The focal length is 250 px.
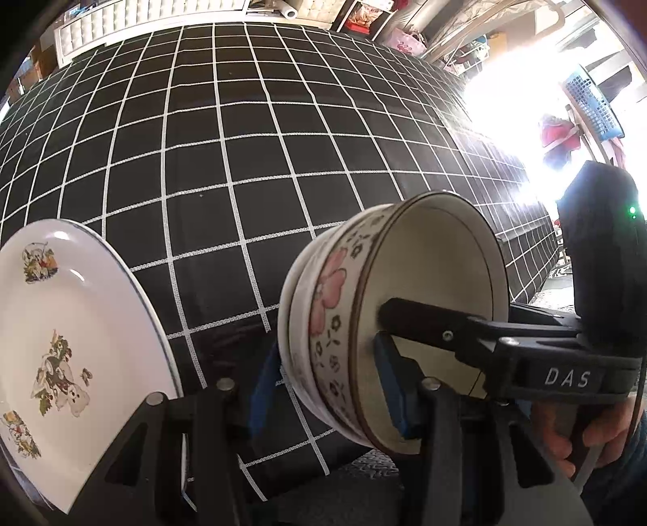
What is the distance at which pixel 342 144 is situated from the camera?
165 mm

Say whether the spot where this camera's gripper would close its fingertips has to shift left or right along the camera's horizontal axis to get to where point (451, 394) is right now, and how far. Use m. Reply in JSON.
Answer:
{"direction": "right", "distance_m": 0.041}

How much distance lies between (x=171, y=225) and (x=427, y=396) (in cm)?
13.4

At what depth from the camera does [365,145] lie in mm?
175

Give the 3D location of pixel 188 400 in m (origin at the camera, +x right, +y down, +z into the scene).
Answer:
(-0.047, 0.044, 0.066)

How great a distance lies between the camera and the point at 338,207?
14.7 centimetres

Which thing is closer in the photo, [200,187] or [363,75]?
[200,187]

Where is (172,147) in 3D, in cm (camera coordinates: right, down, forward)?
(-9.5, -7.6, 11.5)

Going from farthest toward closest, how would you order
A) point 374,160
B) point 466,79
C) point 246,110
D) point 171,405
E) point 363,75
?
point 466,79
point 363,75
point 374,160
point 246,110
point 171,405

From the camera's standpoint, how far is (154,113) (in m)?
0.115

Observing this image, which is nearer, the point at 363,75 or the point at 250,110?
the point at 250,110

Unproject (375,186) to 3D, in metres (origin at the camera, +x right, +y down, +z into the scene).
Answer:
(0.034, -0.059, 0.165)

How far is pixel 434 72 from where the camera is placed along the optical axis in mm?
340

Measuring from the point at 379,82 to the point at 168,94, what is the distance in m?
0.228

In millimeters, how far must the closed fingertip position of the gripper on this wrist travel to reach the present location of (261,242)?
60

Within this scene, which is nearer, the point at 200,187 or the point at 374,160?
the point at 200,187

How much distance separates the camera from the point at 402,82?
251 mm

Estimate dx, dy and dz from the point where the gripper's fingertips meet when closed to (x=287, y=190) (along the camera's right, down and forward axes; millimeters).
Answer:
(-23, -81, 7)

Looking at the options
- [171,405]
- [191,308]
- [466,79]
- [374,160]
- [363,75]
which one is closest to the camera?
[171,405]

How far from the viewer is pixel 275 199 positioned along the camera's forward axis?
0.435 ft

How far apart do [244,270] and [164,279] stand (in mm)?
41

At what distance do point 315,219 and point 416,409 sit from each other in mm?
109

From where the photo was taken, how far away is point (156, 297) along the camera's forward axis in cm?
9.5

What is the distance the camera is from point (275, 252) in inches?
4.91

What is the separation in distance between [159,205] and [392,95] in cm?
26.3

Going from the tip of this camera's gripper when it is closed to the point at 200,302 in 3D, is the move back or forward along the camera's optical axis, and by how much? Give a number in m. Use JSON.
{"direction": "back", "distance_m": 0.027}
